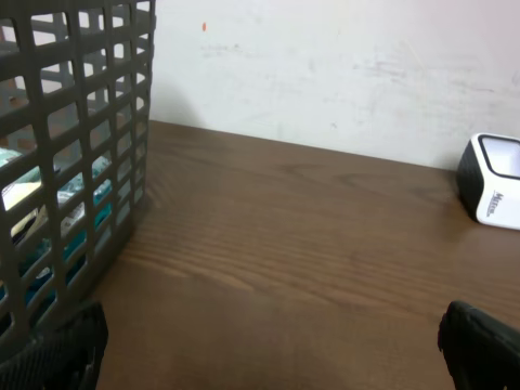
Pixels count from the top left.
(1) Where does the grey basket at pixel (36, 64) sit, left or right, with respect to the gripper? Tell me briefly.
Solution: The lateral correction needed for the grey basket at pixel (36, 64) is to the left.
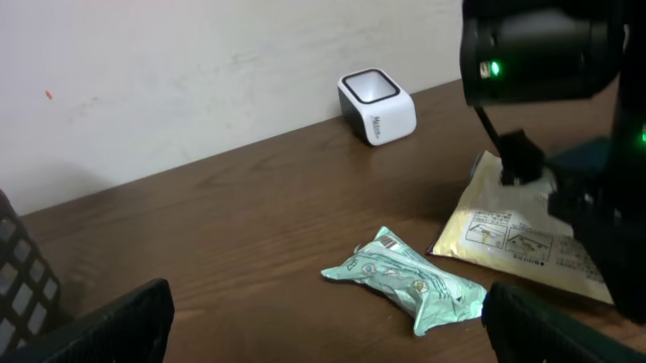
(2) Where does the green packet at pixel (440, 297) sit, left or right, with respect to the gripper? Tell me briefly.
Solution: The lateral correction needed for the green packet at pixel (440, 297) is to the right.
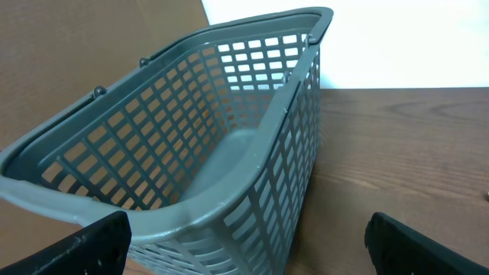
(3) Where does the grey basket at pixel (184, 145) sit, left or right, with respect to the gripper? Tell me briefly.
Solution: The lateral correction needed for the grey basket at pixel (184, 145) is to the left.
